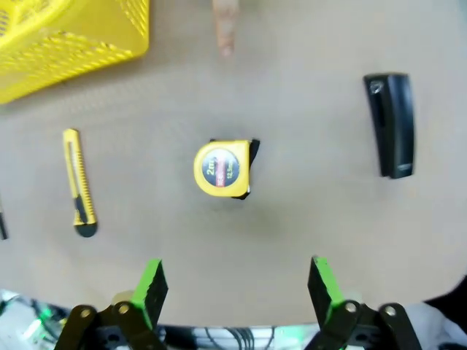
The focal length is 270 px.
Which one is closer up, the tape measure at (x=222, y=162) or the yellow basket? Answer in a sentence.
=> Of the two, the tape measure at (x=222, y=162) and the yellow basket, the one nearest the camera is the yellow basket.
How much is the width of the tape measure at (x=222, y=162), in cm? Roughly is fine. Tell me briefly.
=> Measured across, the tape measure at (x=222, y=162) comes to 6 cm.
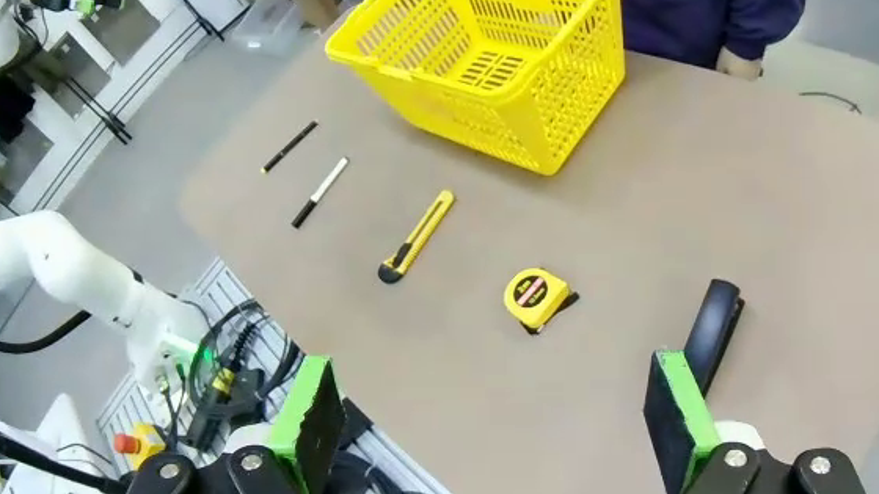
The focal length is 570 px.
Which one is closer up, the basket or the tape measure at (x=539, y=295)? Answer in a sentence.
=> Of the two, the basket and the tape measure at (x=539, y=295), the one nearest the camera is the tape measure.
